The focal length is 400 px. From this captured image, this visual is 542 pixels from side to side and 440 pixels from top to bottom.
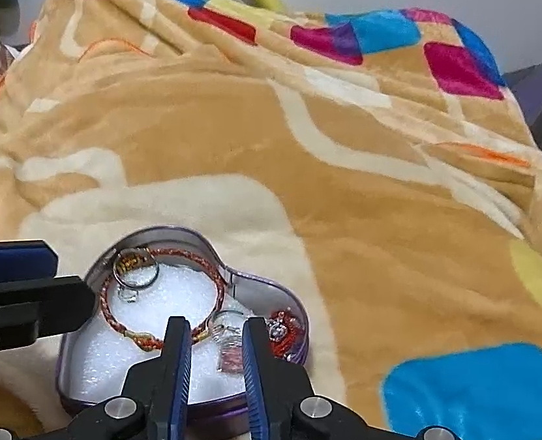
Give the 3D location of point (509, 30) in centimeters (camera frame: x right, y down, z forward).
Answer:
(85.4, -65.1, 111.2)

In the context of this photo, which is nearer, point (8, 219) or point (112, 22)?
point (8, 219)

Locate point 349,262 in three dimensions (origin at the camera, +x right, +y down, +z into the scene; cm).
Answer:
(4.2, 2.2, 21.1)

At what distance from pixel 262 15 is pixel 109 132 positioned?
493 millimetres

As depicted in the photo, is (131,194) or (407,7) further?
(407,7)

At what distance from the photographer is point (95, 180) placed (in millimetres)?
246

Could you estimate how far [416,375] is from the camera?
0.168 metres

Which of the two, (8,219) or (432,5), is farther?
(432,5)

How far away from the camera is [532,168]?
1.182ft

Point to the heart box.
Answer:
(77,403)

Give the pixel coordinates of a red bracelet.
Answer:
(170, 273)

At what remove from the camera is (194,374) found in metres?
0.150

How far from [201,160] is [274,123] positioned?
59mm

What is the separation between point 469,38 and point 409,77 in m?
0.146

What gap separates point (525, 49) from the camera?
44.89 inches

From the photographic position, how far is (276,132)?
0.267m

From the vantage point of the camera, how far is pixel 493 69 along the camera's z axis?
516mm

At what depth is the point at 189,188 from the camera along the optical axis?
0.239m

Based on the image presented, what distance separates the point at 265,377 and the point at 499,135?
1.563ft
